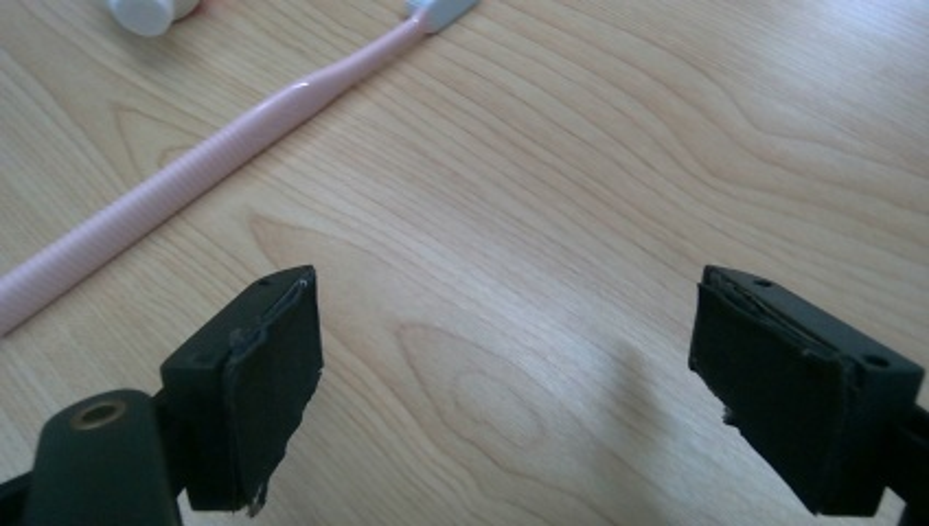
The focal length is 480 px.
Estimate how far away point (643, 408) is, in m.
0.118
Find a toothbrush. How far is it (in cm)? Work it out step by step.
Location: (66, 261)
Endpoints: (216, 135), (237, 165)
Size in the image = √((237 − 216)² + (165 − 135)²) = 37 px
Physical size ≈ 1.1 cm
Depth = focal length × physical size ÷ size in the image = 480 × 1.1 ÷ 37 = 14.3 cm
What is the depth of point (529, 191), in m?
0.145
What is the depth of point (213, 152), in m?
0.145
